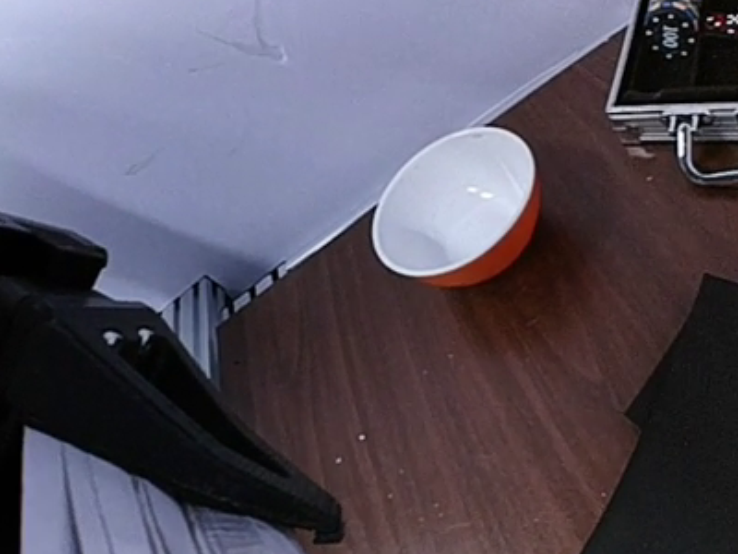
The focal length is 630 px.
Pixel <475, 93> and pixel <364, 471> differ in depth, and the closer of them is pixel <364, 471>.
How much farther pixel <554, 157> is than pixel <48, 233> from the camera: 11.9 inches.
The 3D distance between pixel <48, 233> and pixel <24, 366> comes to 1.6 inches.
